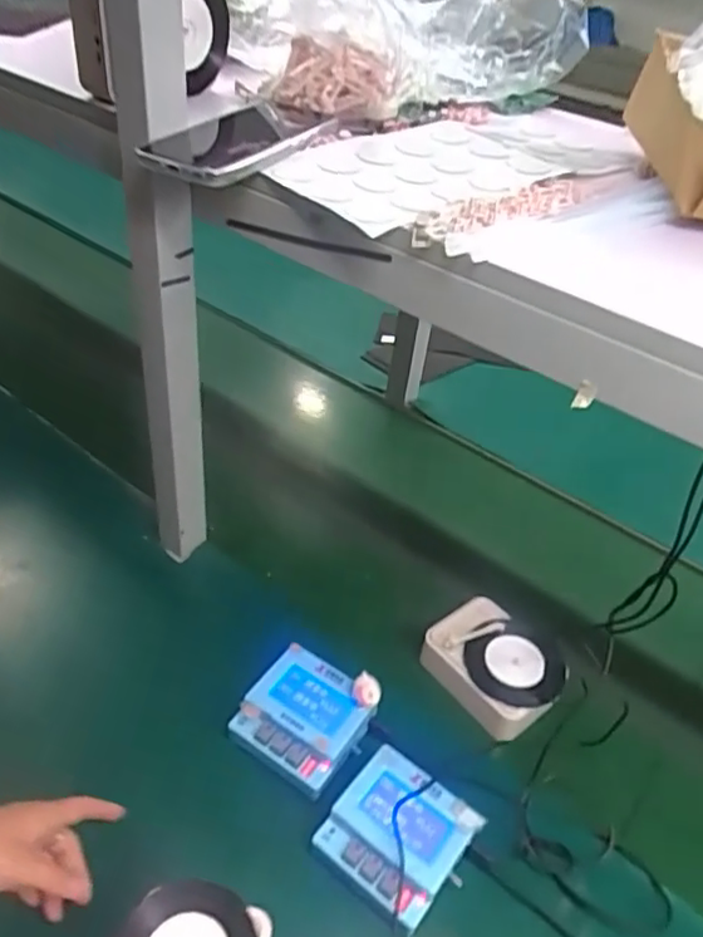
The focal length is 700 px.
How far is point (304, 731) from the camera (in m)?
0.629
